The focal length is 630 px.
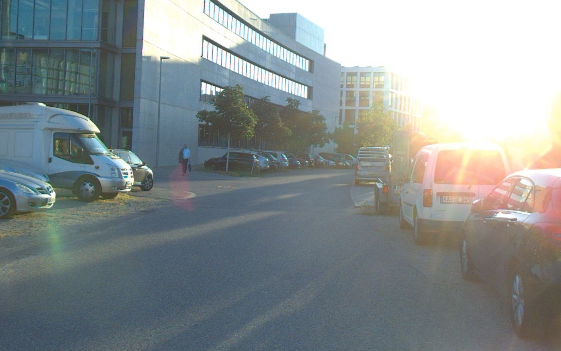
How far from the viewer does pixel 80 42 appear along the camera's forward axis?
41.0 m

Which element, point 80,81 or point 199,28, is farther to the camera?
point 199,28

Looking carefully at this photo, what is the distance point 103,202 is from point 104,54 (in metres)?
26.5

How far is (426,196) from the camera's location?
11.1 m

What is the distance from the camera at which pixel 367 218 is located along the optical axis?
16.9m

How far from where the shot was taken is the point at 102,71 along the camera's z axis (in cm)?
4302

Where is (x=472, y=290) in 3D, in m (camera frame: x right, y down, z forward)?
(2.32, 1.33, 7.67)

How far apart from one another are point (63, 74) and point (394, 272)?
37.0 metres

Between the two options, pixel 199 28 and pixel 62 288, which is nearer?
pixel 62 288

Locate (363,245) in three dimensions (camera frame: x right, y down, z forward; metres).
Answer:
(1.48, 1.20, 11.31)

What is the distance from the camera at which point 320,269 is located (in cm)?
895

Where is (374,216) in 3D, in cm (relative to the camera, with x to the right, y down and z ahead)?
(262, 107, 1760)

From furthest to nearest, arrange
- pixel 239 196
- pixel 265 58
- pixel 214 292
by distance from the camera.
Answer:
pixel 265 58 → pixel 239 196 → pixel 214 292

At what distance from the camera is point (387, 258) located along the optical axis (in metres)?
10.0

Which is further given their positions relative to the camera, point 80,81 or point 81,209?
point 80,81

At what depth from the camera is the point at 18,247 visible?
10.2 m

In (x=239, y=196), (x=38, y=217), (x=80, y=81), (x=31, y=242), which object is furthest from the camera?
(x=80, y=81)

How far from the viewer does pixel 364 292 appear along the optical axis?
7.42 m

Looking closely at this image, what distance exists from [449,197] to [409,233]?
2.49 metres

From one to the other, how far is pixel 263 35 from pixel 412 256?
6092 cm

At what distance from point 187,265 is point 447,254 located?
4422 mm

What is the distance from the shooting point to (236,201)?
71.7 ft

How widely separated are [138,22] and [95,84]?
4842 millimetres
